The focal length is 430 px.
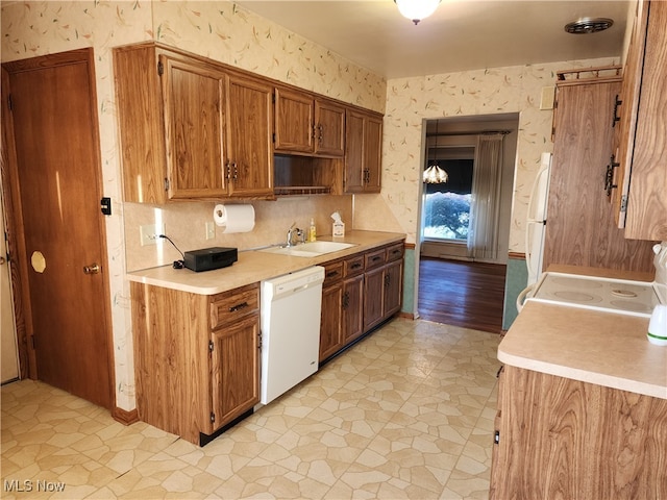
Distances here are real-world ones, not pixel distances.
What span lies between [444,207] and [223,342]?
7224 mm

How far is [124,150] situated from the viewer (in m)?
2.38

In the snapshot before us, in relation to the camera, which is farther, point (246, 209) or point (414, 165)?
point (414, 165)

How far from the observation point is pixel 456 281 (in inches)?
260

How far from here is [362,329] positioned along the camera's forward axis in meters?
3.88

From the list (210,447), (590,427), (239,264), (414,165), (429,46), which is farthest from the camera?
(414,165)

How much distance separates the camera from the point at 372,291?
3.99 m

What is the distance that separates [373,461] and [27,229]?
2715mm

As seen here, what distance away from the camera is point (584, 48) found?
3365 mm

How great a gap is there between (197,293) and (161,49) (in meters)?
1.29

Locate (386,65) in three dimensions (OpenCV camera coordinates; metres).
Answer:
(0.49, -1.72, 4.00)

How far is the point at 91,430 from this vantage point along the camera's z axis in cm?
252

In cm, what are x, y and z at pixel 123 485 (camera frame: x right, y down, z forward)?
(-101, 114, 207)

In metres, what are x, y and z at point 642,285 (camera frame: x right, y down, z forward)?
(1.71, 0.20, 2.37)

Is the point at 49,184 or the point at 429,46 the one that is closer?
the point at 49,184

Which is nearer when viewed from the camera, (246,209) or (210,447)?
(210,447)

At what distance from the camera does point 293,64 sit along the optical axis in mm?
3205

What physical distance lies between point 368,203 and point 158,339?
290 cm

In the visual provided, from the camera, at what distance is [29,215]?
2.91m

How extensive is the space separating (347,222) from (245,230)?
6.29 ft

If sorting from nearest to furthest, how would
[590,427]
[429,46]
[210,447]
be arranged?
1. [590,427]
2. [210,447]
3. [429,46]

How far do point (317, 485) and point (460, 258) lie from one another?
6.95 m

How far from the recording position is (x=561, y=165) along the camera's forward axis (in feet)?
9.66
